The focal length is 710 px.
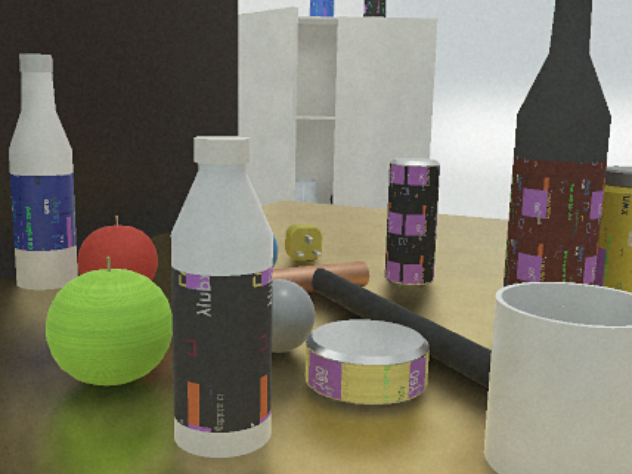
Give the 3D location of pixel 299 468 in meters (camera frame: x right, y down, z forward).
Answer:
(-0.009, 0.125, 0.384)

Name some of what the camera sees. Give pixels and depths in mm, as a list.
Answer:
- can (366, 363): 453 mm
- plug (303, 242): 864 mm
- bottle (42, 183): 698 mm

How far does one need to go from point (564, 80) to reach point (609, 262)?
180 millimetres

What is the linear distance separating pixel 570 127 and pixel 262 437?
0.35 meters

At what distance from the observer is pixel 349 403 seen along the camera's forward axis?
0.46m

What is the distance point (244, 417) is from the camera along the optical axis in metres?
0.39

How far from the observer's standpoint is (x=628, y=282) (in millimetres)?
646

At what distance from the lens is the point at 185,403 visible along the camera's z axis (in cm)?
39.5

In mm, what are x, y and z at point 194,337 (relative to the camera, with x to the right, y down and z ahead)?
(-66, 54, 383)

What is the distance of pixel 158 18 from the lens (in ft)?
3.71

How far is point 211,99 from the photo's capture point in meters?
1.30

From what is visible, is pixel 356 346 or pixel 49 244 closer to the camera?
pixel 356 346

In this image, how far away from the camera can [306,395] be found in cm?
48.0

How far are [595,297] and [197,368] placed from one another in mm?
232

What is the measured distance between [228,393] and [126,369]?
0.11 metres

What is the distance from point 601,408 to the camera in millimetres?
348
